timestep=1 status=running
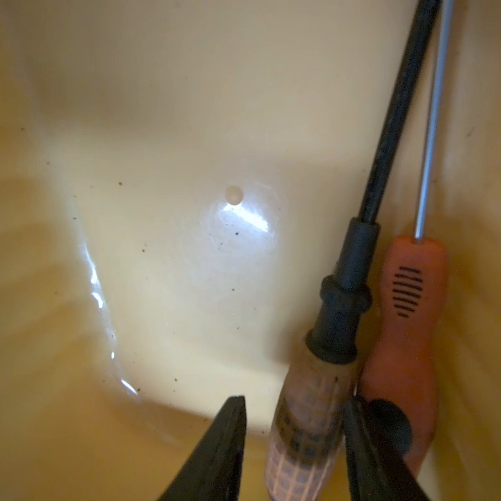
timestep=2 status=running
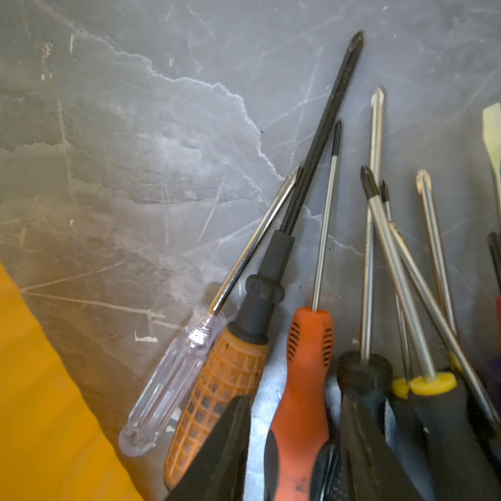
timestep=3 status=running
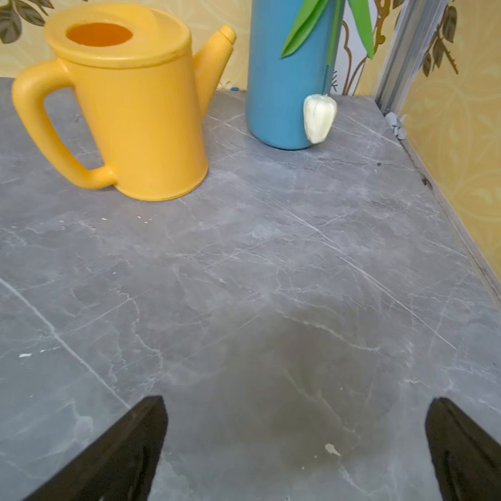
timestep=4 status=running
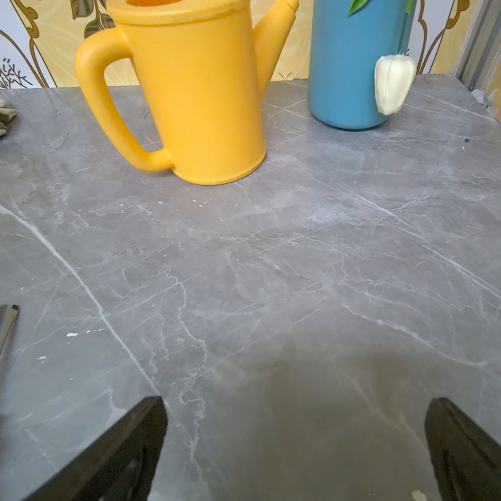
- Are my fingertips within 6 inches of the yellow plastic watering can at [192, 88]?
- No
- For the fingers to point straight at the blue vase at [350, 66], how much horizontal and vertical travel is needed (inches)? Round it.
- 2 inches right, then 5 inches up
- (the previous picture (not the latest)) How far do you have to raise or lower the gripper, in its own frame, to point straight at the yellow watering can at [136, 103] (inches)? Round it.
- 3 inches up
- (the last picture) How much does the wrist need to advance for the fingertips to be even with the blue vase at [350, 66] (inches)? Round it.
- 9 inches
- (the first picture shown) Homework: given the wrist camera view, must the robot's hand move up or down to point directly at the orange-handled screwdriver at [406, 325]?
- Up
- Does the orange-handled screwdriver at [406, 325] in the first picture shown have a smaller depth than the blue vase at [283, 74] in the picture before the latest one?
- Yes
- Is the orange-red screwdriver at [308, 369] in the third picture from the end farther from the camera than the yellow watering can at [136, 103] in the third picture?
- No
